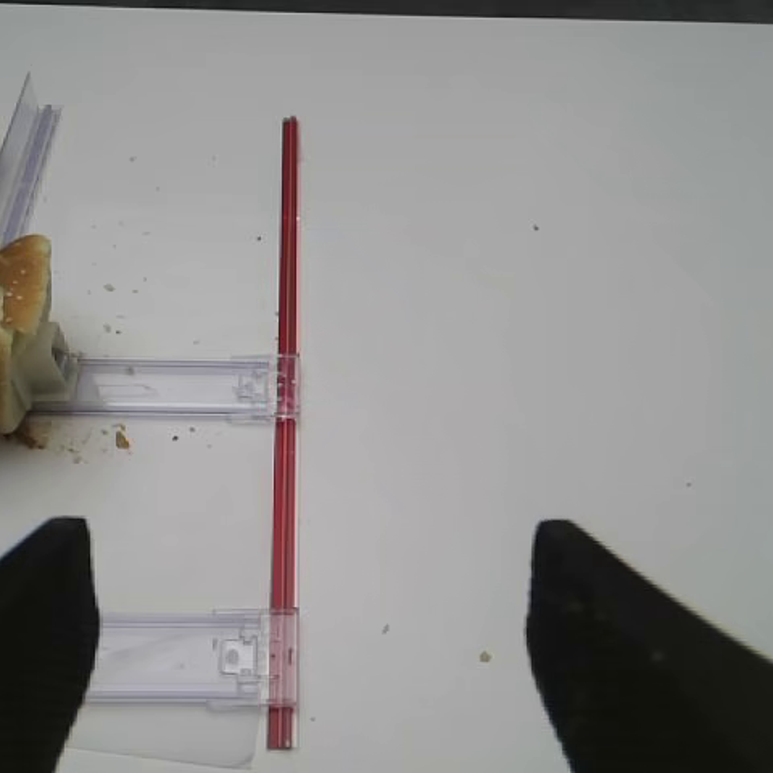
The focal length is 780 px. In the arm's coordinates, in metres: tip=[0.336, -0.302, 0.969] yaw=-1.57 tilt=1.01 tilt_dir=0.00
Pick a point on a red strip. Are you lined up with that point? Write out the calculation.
Red strip: at (282, 591)
Spot straight below the gripper: below the image
Gap right in the image ≈ -0.013 m
Gap up in the image ≈ 0.079 m
Image right, in the arm's axes = (cos(yaw), sin(yaw)) = (cos(-1.57), sin(-1.57)) = (0.001, -1.000)
Image up, in the arm's axes = (-sin(yaw), cos(yaw)) = (1.000, 0.001)
Move = gap right × image right + gap up × image up = -0.013 × (0.001, -1.000) + 0.079 × (1.000, 0.001) = (0.079, 0.013) m
Target = tip + move = (0.336, -0.302) + (0.079, 0.013) = (0.415, -0.289) m
Distance to move = √(0.079² + 0.013²) = 0.080 m
Lined up (within 0.02 m)? 0.080 ≥ 0.02, so no
